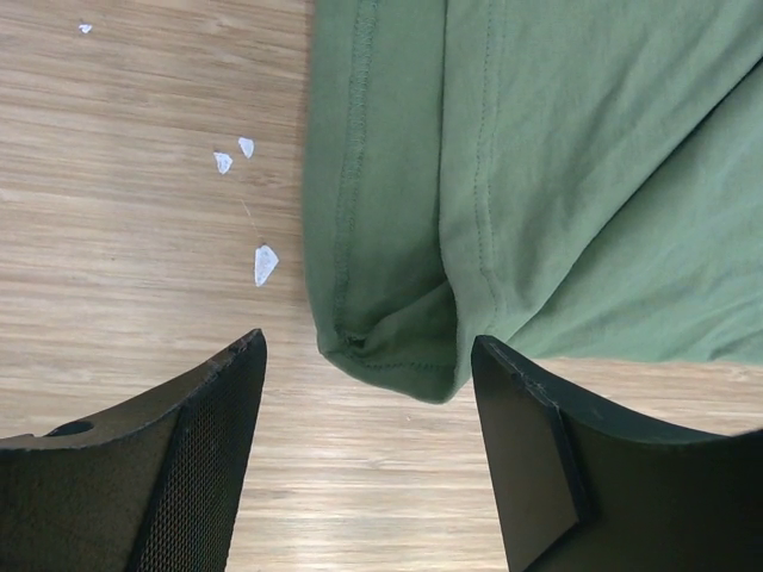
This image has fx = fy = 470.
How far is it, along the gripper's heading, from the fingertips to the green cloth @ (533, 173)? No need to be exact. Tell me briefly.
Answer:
Around 8 centimetres forward.
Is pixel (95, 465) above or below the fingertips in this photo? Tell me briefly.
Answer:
Pixel (95, 465) appears below the fingertips in the photo.
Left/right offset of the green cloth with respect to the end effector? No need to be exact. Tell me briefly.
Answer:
Around 7 centimetres right.
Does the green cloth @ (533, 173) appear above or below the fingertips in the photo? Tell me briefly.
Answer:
The green cloth @ (533, 173) appears above the fingertips in the photo.
